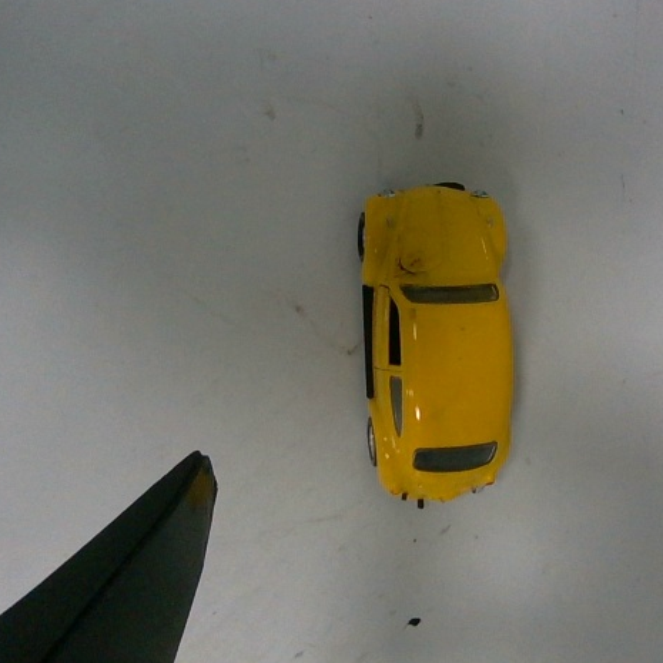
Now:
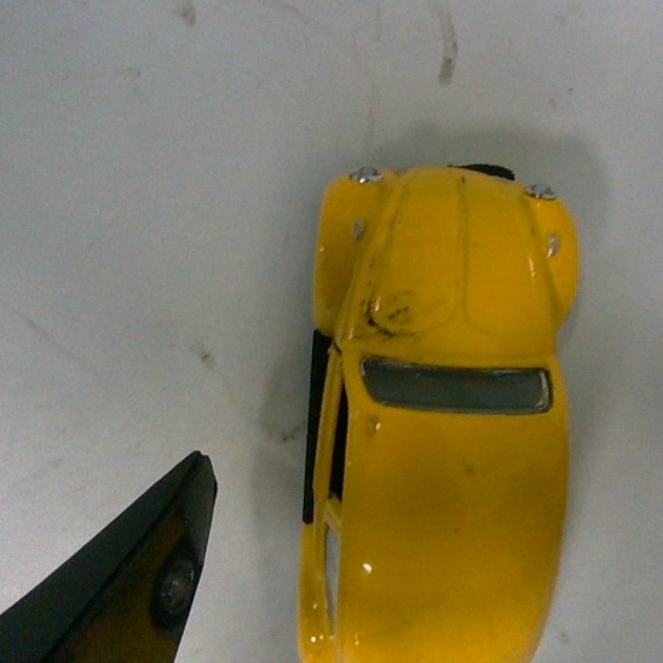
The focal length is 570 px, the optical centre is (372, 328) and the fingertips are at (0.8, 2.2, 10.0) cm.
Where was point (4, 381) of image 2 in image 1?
[183, 335]
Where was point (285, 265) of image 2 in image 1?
[340, 252]
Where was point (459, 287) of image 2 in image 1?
[445, 245]
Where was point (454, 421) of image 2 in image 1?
[452, 308]
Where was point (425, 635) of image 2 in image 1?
[452, 415]
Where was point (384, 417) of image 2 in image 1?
[418, 308]
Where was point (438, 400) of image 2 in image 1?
[443, 300]
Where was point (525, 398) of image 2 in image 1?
[485, 296]
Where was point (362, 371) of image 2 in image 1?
[402, 292]
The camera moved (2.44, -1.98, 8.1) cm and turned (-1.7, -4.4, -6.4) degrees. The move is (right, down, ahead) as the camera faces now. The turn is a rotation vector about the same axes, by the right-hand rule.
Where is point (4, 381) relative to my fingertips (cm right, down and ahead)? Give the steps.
Same point in image 1: (183, 335)
Lens distortion: small
Corrected for the turn = (183, 335) rotated by (1.7, 4.4, 6.4) degrees = (232, 300)
Disparity in x = 232 - 4 = 228 px
Pixels from centre = 232 - 372 = -140 px
Depth = (focal length * move right - pixels from centre * move ahead) / disparity = (570 * 2.44 - (-140) * 8.1) / 228 = (1390.8 - (-1134)) / 228 = 2524.8 / 228 = 11.1 cm
Right of the camera = (x - centre x) * depth / focal length = (4 - 372) * 11.1 / 570 = -7.2 cm
Down from the camera = (y - centre y) * depth / focal length = (381 - 328) * 11.1 / 570 = 1.0 cm
From the fingertips = (right, down, depth) - fingertips = (-7.2, 1.0, 11.1) - (0.8, 2.2, 10.0) = (-8.0, -1.2, 1.1) cm
Between the fingers? no
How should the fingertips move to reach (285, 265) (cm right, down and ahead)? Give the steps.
Same point in image 1: (340, 252)
Lens distortion: small
Corrected for the turn = (340, 252) rotated by (1.7, 4.4, 6.4) degrees = (393, 234)
Disparity in x = 393 - 285 = 108 px
Pixels from centre = 393 - 372 = 21 px
Depth = (focal length * move right - pixels from centre * move ahead) / disparity = (570 * 2.44 - 21 * 8.1) / 108 = (1390.8 - 170.1) / 108 = 1220.7 / 108 = 11.3 cm
Right of the camera = (x - centre x) * depth / focal length = (285 - 372) * 11.3 / 570 = -1.7 cm
Down from the camera = (y - centre y) * depth / focal length = (265 - 328) * 11.3 / 570 = -1.2 cm
From the fingertips = (right, down, depth) - fingertips = (-1.7, -1.2, 11.3) - (0.8, 2.2, 10.0) = (-2.5, -3.4, 1.3) cm
Between the fingers? no
